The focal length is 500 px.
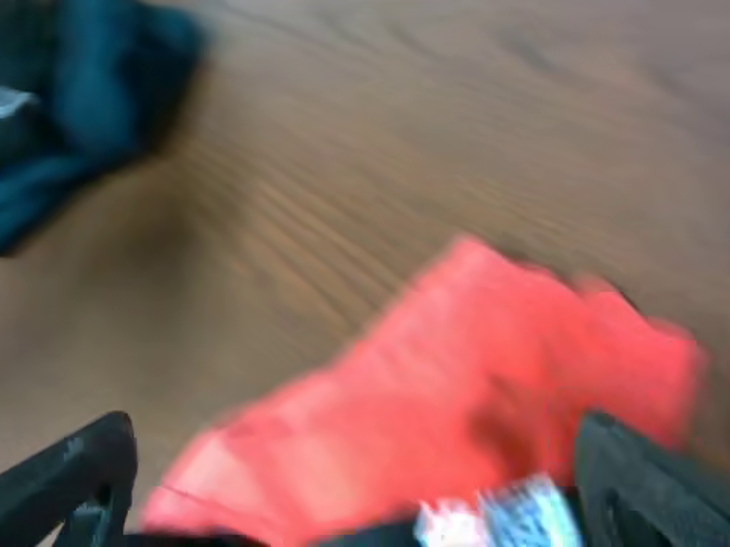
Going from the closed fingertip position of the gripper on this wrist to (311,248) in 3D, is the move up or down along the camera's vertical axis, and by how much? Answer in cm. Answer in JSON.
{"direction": "up", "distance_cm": 5.0}

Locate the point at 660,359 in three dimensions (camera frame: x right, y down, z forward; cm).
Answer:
(12.3, 3.6, 20.7)

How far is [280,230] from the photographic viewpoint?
1.030 ft

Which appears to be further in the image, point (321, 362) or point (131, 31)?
point (131, 31)

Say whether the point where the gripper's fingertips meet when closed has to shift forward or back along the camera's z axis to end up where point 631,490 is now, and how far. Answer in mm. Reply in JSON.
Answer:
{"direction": "back", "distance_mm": 17}

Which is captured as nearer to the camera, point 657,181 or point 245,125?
point 657,181

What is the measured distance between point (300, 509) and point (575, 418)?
12.0 cm

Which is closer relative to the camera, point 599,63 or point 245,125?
point 599,63

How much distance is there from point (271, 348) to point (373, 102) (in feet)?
0.626

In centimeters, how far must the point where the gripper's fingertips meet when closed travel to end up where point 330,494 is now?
12.5

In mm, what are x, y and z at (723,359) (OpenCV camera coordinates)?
(144, 35, 201)

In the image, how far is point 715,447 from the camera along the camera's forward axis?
0.187 metres

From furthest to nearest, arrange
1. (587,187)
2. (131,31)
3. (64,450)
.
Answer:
(131,31) → (587,187) → (64,450)

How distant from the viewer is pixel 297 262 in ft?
0.970

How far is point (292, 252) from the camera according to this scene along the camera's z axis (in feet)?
0.986

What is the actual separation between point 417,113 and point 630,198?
5.70 inches

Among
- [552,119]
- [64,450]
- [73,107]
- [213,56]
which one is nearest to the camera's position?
[64,450]

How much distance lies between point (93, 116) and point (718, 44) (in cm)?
41.6

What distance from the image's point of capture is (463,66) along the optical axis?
0.342 meters

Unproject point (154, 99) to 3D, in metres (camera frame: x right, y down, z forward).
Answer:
(-0.179, -0.148, 0.412)

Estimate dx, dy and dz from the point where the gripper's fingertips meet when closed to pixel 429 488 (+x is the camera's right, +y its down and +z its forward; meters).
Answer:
(0.029, 0.052, 0.103)

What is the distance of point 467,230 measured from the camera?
0.887 feet

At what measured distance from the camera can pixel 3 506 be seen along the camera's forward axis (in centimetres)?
6.1

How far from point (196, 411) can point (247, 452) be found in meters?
0.055

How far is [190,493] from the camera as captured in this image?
0.725 feet

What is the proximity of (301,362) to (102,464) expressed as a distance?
177 mm

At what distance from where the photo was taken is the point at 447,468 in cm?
20.1
